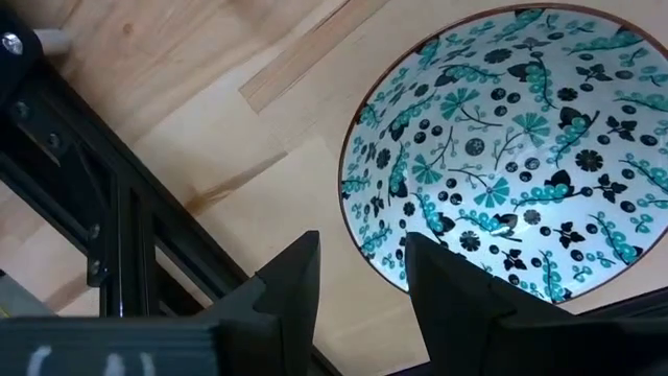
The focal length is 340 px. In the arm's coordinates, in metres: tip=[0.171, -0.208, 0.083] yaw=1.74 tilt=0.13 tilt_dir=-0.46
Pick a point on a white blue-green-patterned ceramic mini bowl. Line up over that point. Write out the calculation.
White blue-green-patterned ceramic mini bowl: pixel (504, 158)
Where the gripper would land: (367, 151)
Error right in the image ≈ 0.068 m
Error up in the image ≈ 0.007 m (measured parallel to the ground, though from here the point appears below the landing spot)
Image right, in the arm's axes = (cos(yaw), sin(yaw)) = (cos(1.74), sin(1.74)) = (-0.168, 0.986)
Image up, in the arm's axes = (-sin(yaw), cos(yaw)) = (-0.986, -0.168)
Move = error right × image right + error up × image up = 0.068 × (-0.168, 0.986) + 0.007 × (-0.986, -0.168) = (-0.018, 0.066) m
Goal = tip + move = (0.171, -0.208) + (-0.018, 0.066) = (0.153, -0.142) m
Distance to move = √((-0.018)² + 0.066²) = 0.068 m
Lined up before moving (within 0.02 m)? 0.068 ≥ 0.02, so no
